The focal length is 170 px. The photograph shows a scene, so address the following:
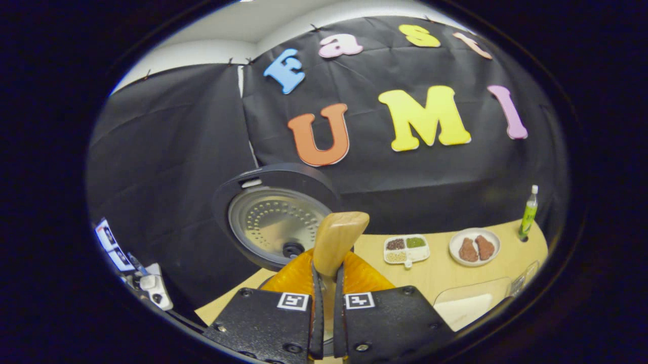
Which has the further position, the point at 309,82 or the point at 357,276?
the point at 309,82

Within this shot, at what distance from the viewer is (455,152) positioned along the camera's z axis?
1.610 ft

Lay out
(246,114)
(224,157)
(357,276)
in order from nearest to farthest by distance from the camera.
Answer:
(357,276)
(224,157)
(246,114)

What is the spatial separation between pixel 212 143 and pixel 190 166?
0.583ft

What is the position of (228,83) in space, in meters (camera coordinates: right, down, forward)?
(-0.604, -0.713, 0.681)

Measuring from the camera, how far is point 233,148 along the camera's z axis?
75.4 centimetres

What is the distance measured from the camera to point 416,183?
596 millimetres

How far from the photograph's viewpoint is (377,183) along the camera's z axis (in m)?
0.66

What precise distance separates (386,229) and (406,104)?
0.63m

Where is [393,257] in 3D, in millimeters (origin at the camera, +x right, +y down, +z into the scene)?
(222, 270, 456)

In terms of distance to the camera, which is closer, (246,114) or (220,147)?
(220,147)

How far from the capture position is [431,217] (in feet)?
1.96

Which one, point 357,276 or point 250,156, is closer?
point 357,276

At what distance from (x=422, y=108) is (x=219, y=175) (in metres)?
1.00

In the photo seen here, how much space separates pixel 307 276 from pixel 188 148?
87.3 cm

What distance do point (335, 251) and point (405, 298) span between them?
0.187 feet

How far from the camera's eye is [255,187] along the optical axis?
18.7cm

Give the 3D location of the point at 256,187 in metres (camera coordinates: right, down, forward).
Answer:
(-0.083, 0.004, 0.187)

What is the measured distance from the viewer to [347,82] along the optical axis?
594mm

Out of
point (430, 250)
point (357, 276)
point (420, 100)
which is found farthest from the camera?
point (420, 100)

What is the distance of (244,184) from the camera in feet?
0.60

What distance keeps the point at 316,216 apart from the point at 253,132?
801mm

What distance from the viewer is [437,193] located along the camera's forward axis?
0.56m
